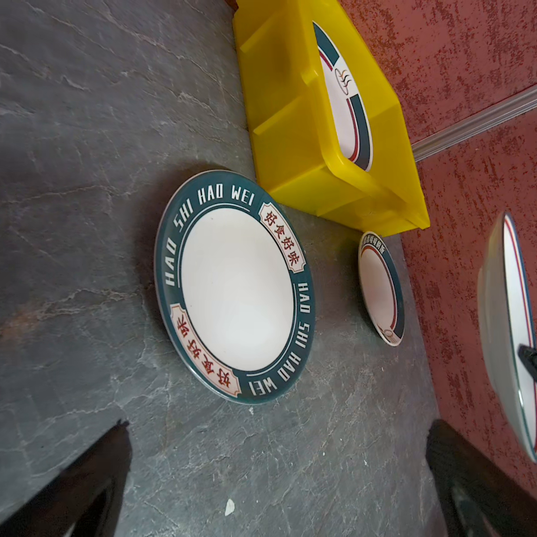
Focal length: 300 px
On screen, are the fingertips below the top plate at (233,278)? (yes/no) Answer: Yes.
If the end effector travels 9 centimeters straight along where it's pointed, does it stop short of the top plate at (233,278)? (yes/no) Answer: Yes.
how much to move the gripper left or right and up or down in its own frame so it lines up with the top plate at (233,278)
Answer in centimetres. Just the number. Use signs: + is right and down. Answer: [-3.9, 3.8]
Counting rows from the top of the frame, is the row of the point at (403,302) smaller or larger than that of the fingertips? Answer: Smaller.
